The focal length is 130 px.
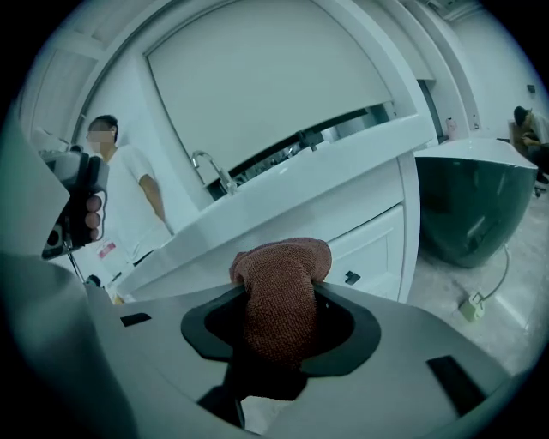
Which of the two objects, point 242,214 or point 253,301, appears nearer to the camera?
point 253,301

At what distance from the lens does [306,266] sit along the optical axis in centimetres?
8.7

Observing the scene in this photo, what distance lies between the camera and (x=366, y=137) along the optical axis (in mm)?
124

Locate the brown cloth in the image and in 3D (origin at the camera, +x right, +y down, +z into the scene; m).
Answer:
(283, 279), at (0.004, 0.040, 0.080)

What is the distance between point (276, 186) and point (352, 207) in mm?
134

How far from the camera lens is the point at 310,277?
83 millimetres

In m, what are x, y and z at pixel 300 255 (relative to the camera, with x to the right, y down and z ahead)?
(0.017, 0.028, 0.091)

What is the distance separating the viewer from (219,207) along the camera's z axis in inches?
6.20

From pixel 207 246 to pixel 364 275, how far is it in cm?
33.2

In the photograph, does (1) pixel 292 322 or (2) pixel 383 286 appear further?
(2) pixel 383 286

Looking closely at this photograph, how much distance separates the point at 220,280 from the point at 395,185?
1.267 feet

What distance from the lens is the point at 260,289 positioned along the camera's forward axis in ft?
0.25

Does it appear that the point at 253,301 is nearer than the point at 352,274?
Yes

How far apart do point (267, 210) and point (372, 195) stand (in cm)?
17.8

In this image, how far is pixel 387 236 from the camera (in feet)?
0.71

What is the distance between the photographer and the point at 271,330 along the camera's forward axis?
60 mm

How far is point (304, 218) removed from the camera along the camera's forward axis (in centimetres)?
20.1

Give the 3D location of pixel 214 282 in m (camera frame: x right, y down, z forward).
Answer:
(-0.136, 0.140, 0.247)
